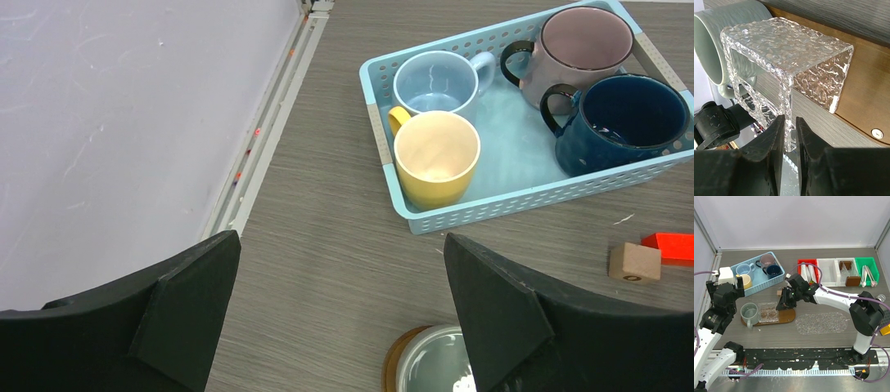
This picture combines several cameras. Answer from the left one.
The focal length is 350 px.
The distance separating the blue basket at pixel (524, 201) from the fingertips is 27.4 centimetres.
